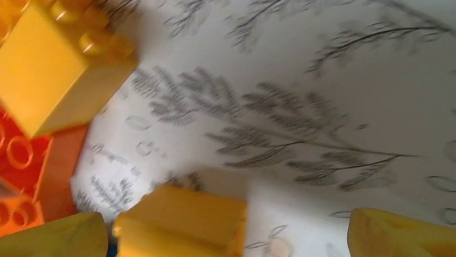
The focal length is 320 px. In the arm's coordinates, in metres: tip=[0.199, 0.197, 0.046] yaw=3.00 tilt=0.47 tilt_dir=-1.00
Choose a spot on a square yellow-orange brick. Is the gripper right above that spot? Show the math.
Square yellow-orange brick: at (57, 69)
Spot straight below the gripper: (254, 184)
Error right in the image ≈ -0.060 m
Error up in the image ≈ 0.046 m
Image right, in the arm's axes = (cos(yaw), sin(yaw)) = (cos(3.00), sin(3.00)) = (-0.990, 0.141)
Image up, in the arm's axes = (-sin(yaw), cos(yaw)) = (-0.141, -0.990)
Move = error right * image right + error up * image up = -0.060 * (-0.990, 0.141) + 0.046 * (-0.141, -0.990) = (0.053, -0.054) m
Goal = tip + move = (0.199, 0.197) + (0.053, -0.054) = (0.252, 0.143) m
Distance to move = sqrt(0.053^2 + (-0.054)^2) = 0.076 m
Lined up (within 0.02 m)? 0.076 >= 0.02, so no
